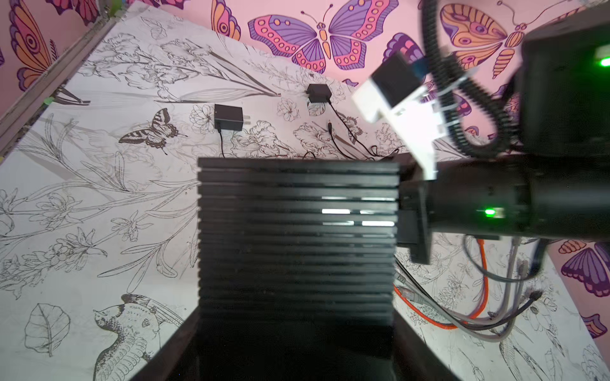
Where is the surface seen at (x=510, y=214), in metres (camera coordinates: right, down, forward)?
(0.146, 0.018, 0.144)

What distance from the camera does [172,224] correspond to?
295mm

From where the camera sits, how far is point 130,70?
14.88 inches

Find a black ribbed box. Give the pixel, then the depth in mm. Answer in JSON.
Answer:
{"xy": [297, 231], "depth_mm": 68}

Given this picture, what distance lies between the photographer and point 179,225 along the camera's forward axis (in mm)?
297

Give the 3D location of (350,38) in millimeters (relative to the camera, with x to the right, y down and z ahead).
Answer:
(142, -340, 527)

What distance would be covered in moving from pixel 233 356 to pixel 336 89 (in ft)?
1.971

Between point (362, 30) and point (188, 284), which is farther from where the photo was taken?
point (362, 30)

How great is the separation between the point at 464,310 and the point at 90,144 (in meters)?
0.671

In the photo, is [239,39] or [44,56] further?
[239,39]

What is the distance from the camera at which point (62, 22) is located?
0.388 m

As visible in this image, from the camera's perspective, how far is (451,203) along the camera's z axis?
0.160 metres

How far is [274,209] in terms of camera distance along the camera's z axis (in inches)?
2.68

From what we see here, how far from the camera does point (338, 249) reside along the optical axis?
6.8 centimetres

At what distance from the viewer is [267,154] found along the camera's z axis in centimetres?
40.3

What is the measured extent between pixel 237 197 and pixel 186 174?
303mm

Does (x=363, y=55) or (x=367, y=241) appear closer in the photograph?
(x=367, y=241)

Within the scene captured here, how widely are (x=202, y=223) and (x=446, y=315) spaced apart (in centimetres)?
44.9

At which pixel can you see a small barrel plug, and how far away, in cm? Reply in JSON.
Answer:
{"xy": [329, 124], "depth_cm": 49.5}
